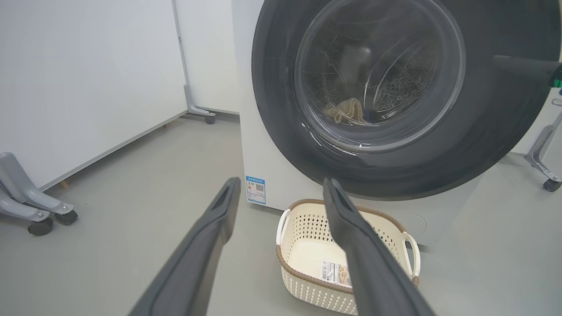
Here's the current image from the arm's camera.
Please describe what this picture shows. The picture shows a white front-loading washing machine with a large dark round door surround, a perforated cream basket on the grey floor before it, white panels on wheeled feet nearby, and two dark gripper fingers in the foreground.
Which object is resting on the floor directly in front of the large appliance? A cream-coloured basket.
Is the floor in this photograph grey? Yes, it is.
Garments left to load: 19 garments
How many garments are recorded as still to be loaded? 19 garments.
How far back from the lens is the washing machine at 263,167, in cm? 64.9cm
